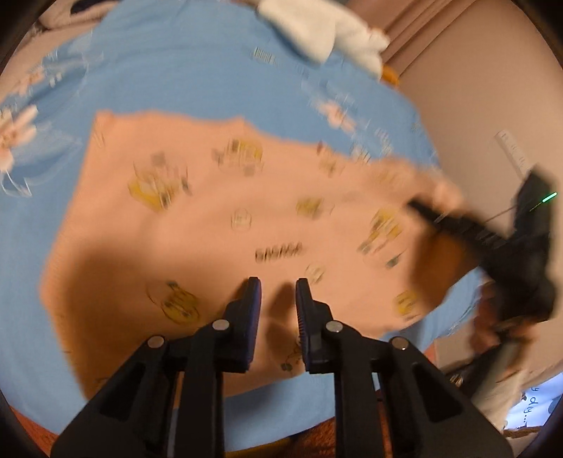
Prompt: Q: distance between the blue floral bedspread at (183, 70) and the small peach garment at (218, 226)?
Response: about 0.257 metres

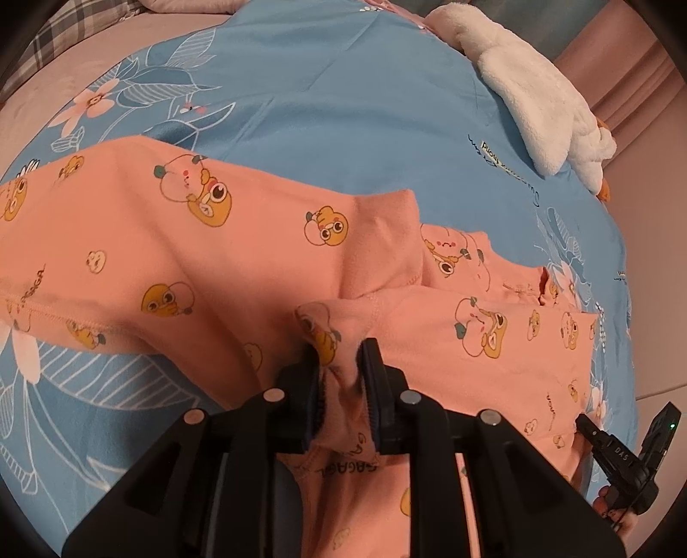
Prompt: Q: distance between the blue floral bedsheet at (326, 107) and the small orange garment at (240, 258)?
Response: about 0.142 metres

